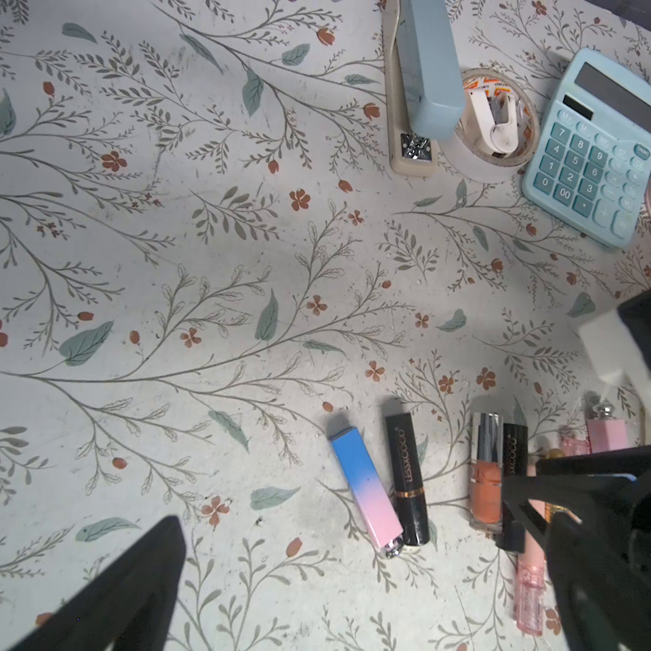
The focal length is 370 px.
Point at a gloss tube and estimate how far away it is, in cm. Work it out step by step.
Location: (349, 448)
Edge pixels: (340, 432), (396, 555)
Size in pixels = sqrt((396 - 340)**2 + (555 - 432)**2) = 135 px
Physical size ~ 8.1 cm
Distance = focal length * physical size / size in pixels = 370 * 8.1 / 135 = 22.2 cm
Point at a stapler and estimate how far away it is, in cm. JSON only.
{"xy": [422, 66], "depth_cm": 25.7}
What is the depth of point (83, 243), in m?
0.236
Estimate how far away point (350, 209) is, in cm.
28.9
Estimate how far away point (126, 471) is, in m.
0.217
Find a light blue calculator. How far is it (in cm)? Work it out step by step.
Location: (610, 118)
Edge pixels: (569, 224), (627, 69)
Size in pixels = sqrt((627 - 569)**2 + (224 - 69)**2) = 165 px
Physical size ~ 15.4 cm
Distance = focal length * physical size / size in pixels = 370 * 15.4 / 165 = 34.5 cm
